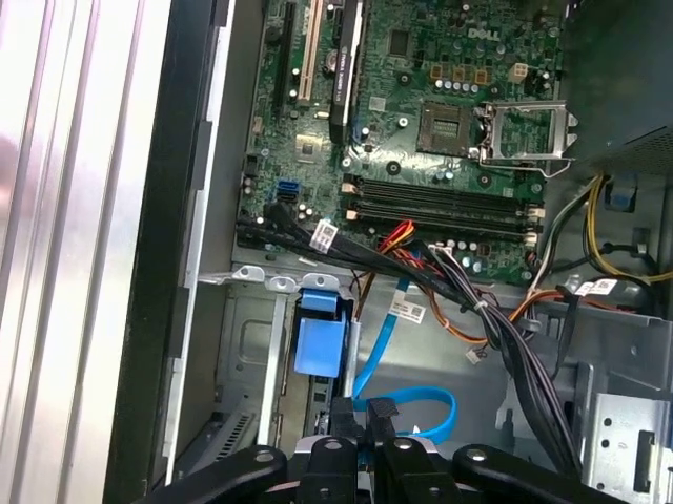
1. Of pixel 187,322 and pixel 450,75, which lies nearer to the camera?
The closer one is pixel 187,322.
2. Given the motherboard at 421,117 and pixel 271,366, return the one farther from the camera.
The motherboard at 421,117 lies farther out.
3. closer to camera: pixel 154,324 or pixel 125,110?
Going with pixel 154,324.
4. From the camera's point of view, is pixel 301,435 or pixel 84,276 farther away?
Pixel 84,276 is more distant.
5. what is distance between the motherboard at 421,117 and pixel 187,322
(Unit: m)
0.251 m or so.
6. What's the length of the vector from pixel 125,110 to pixel 450,75? (Unit: m)
Around 0.281 m.
7. I need the actual distance from pixel 271,366 to pixel 301,435, not the on-screen one. (Unit: m)
I'd say 0.036 m.
